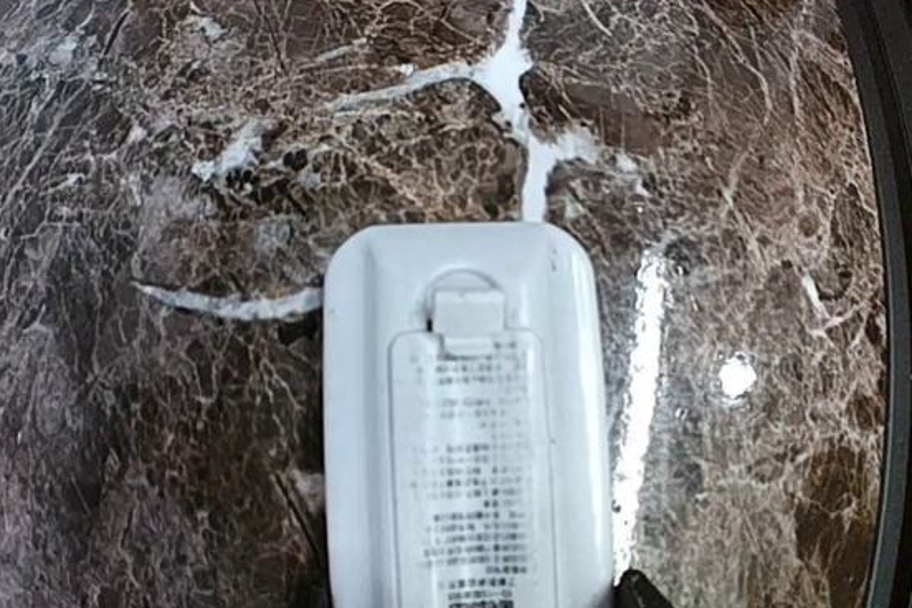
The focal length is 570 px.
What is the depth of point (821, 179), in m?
0.131
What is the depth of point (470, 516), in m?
0.083
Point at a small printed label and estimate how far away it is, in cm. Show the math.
Position in the image: (473, 491)
Opposite edges: (395, 509), (550, 503)
Apparent span = √((550 - 395)² + (509 - 503)²) = 155 px
Physical span ≈ 2.4 cm
Depth = focal length × physical span / apparent span = 570 × 2.4 / 155 = 8.8 cm
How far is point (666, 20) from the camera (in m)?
0.143
